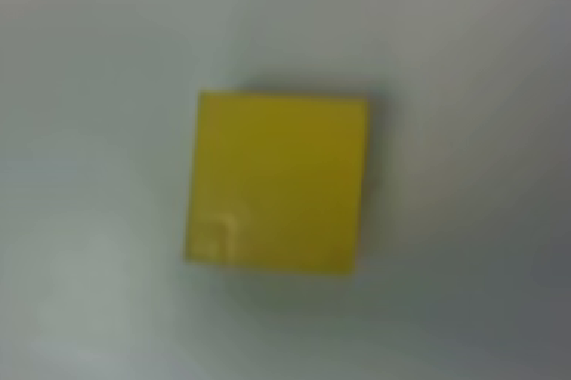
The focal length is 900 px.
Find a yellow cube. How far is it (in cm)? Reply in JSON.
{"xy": [278, 160], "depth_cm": 20.9}
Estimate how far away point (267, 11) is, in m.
0.248
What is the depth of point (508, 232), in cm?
23.6
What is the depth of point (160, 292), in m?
0.249
